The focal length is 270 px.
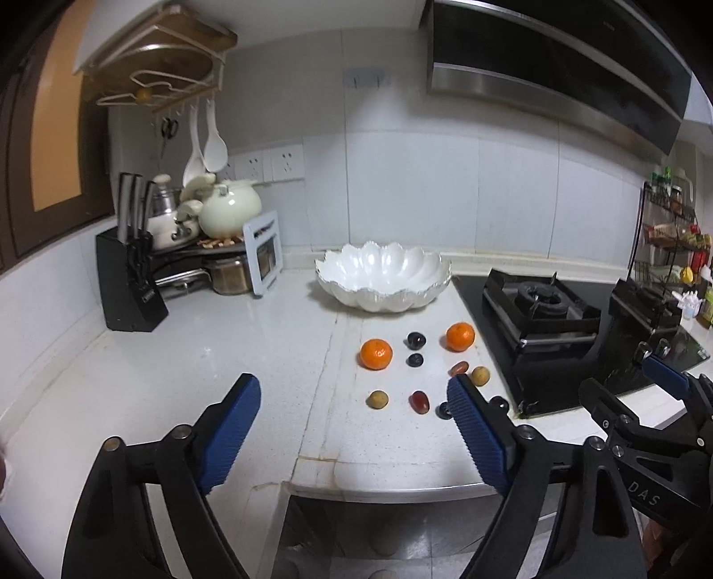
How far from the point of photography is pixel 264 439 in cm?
27.4

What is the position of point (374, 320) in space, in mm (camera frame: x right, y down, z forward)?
(39, 33, 495)

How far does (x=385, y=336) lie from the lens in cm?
45.0

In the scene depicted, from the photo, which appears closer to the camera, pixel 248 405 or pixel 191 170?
pixel 248 405

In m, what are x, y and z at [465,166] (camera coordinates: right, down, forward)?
(0.281, -0.339, 0.583)

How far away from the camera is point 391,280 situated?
24.88 inches

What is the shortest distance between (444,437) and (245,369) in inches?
11.53

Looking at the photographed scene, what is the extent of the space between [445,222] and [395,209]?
0.443 feet

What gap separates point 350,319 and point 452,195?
1.351ft

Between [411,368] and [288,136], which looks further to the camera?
[288,136]

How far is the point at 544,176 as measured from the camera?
556mm

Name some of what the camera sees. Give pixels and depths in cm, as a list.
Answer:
- red fruit (419, 402): 30.5 cm
- white kettle (230, 208): 53.2 cm
- white scalloped bowl (384, 279): 63.8 cm
- knife block (129, 285): 41.3 cm

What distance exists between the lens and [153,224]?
0.514m

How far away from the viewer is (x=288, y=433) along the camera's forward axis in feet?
0.931

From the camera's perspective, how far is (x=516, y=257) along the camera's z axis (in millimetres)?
668

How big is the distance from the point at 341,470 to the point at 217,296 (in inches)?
20.45

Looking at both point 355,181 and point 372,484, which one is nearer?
point 372,484

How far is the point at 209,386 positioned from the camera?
13.59 inches
